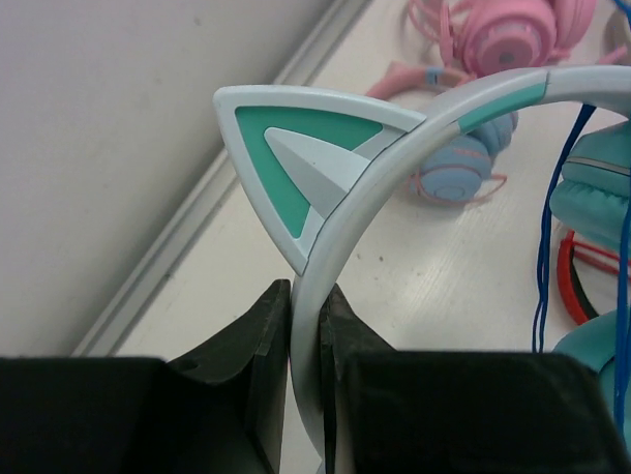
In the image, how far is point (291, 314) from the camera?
0.408 ft

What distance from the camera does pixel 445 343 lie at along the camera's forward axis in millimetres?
443

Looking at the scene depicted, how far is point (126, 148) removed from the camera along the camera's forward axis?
449 mm

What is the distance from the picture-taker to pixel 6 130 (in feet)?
1.099

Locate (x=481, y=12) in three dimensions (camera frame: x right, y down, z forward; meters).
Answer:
(0.187, -0.253, 0.455)

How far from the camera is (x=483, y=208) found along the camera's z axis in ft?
1.577

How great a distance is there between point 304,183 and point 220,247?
1.360 ft

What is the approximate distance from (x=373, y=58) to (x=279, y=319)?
53.2 centimetres

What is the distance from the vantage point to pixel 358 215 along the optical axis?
0.111 metres

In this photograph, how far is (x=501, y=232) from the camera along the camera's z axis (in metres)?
0.470

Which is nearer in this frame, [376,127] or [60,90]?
[376,127]

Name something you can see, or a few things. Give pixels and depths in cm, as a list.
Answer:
- cat ear (298,149): 11.2 cm

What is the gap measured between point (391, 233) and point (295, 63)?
0.296 metres

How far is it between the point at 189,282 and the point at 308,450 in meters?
0.241

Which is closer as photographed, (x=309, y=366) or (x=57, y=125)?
(x=309, y=366)

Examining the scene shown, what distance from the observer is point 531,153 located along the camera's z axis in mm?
492

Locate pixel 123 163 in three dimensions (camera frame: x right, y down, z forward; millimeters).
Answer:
(-215, -83, 455)

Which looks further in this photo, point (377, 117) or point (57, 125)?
point (57, 125)
